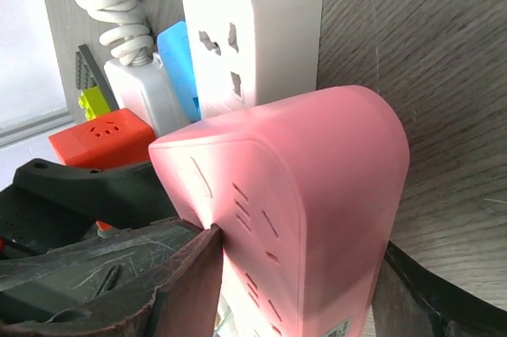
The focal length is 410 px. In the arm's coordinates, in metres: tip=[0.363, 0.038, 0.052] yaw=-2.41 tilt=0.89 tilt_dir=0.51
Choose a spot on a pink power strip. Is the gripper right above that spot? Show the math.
Pink power strip: pixel (285, 169)
Spot straight below the gripper: (297, 241)
Offset right in the image: about 0.020 m (as if seen from straight overhead; perspective puts the point's pixel left of the landing spot)
Offset up in the image: about 0.054 m
Image right, in the arm's axes = (cos(yaw), sin(yaw)) = (cos(-2.41), sin(-2.41)) = (-0.744, -0.668)
Image up, in the arm's axes = (-sin(yaw), cos(yaw)) = (0.668, -0.744)
Move = offset right * image right + offset up * image up = 0.020 * (-0.744, -0.668) + 0.054 * (0.668, -0.744) = (0.021, -0.054) m
Target = tip + move = (0.363, 0.038) + (0.021, -0.054) = (0.384, -0.016) m
Length of the move = sqrt(0.021^2 + (-0.054)^2) = 0.058 m
Lined up (within 0.02 m)? 0.058 >= 0.02, so no
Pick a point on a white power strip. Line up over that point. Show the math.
White power strip: pixel (252, 3)
Spot straight below the gripper: (297, 241)
Offset right in the image: about -0.039 m
Offset up in the image: about 0.071 m
Image right, in the arm's axes = (cos(yaw), sin(yaw)) = (cos(-2.41), sin(-2.41)) = (-0.744, -0.668)
Image up, in the arm's axes = (-sin(yaw), cos(yaw)) = (0.668, -0.744)
Move = offset right * image right + offset up * image up = -0.039 * (-0.744, -0.668) + 0.071 * (0.668, -0.744) = (0.076, -0.027) m
Target = tip + move = (0.363, 0.038) + (0.076, -0.027) = (0.439, 0.011) m
Length of the move = sqrt(0.076^2 + (-0.027)^2) = 0.081 m
Already lined up (within 0.02 m)? 0.081 >= 0.02, so no
